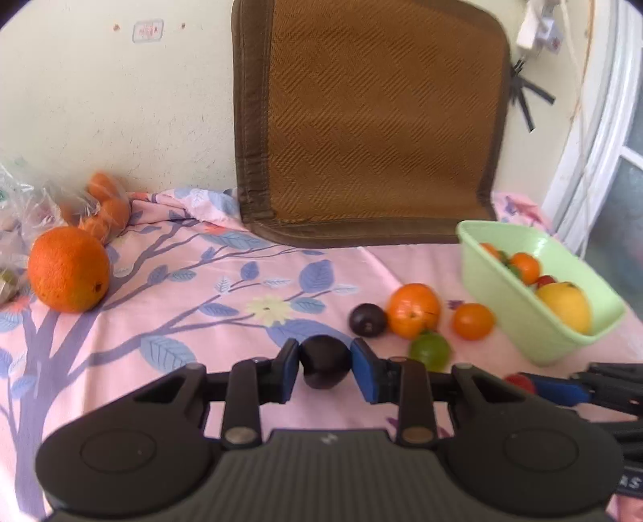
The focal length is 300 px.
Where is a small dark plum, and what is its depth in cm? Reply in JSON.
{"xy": [367, 319], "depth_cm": 19.2}
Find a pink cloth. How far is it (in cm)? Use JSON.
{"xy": [213, 294], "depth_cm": 21.2}
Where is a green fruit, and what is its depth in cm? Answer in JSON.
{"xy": [429, 348], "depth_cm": 17.1}
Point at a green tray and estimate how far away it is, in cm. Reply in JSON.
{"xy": [537, 332], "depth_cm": 18.5}
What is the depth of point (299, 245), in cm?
29.5
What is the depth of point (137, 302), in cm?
18.9
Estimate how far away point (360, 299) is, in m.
0.235
